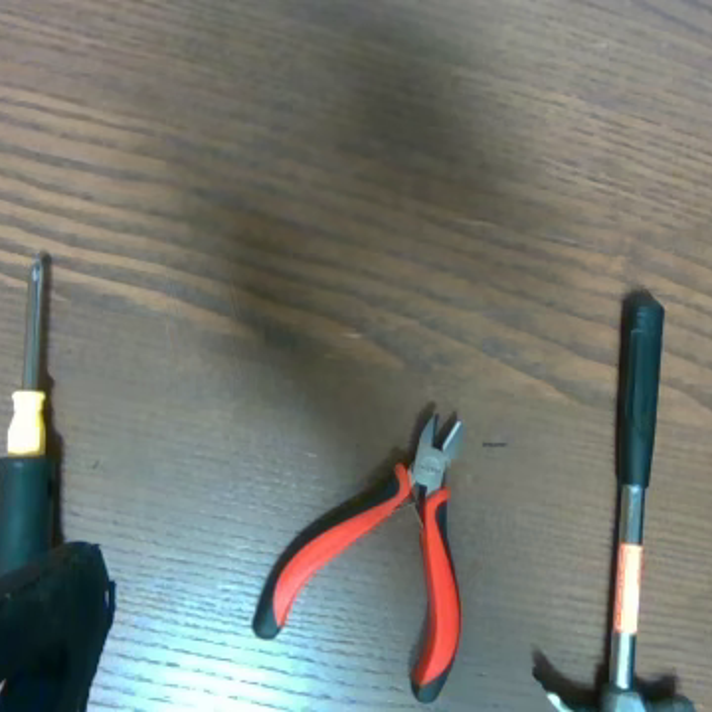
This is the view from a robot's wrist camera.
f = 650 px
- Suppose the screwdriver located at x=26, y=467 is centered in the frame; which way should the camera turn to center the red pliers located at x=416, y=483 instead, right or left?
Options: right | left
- right
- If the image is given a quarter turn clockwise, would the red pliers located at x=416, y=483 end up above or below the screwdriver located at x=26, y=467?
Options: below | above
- below
